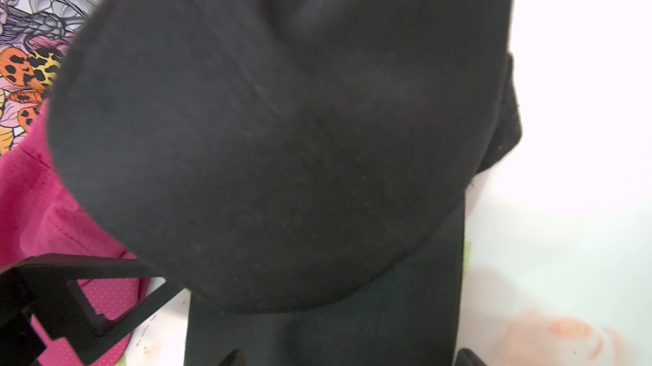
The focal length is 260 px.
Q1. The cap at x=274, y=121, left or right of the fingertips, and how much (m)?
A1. left 0.019

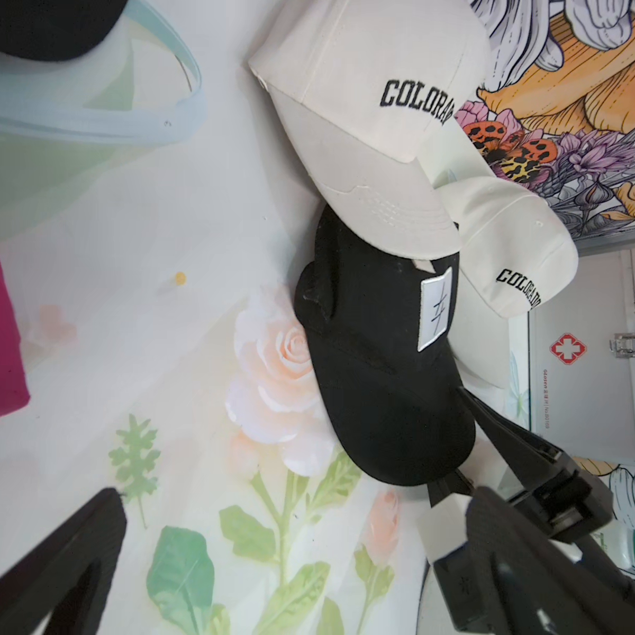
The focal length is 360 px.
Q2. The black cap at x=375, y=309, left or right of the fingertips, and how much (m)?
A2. right 0.048

